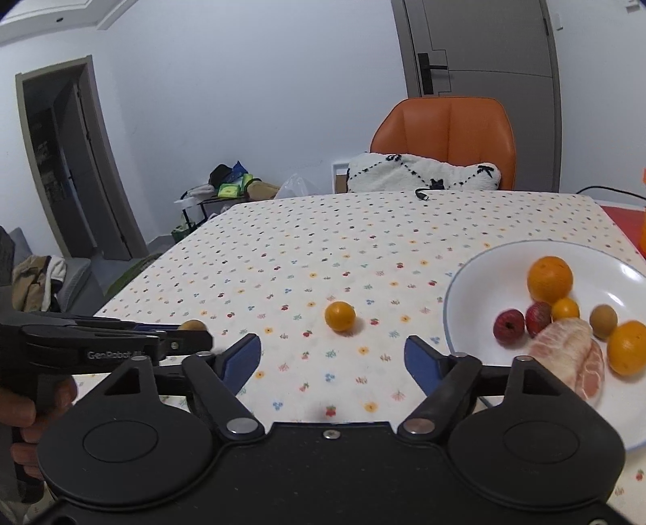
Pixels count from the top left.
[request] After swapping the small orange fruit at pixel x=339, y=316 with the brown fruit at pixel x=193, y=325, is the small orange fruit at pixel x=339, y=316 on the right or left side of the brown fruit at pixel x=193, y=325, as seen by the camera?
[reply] Left
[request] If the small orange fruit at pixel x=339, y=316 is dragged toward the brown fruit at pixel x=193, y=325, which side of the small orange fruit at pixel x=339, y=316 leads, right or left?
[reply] Left
